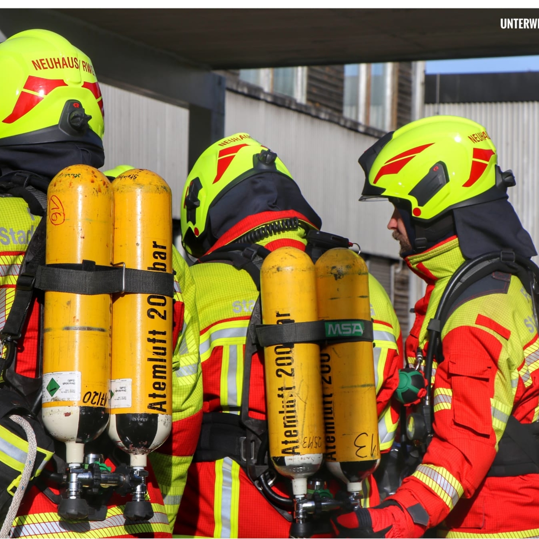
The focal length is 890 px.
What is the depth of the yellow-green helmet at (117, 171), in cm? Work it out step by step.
Edges: (106, 176), (131, 165)
Real size ≈ 12.4 cm
Size in the image = √((131 - 106)² + (176 - 165)²) = 27 px
Distance = focal length × real size / size in the image = 890 × 12.4 / 27 = 408.7 cm
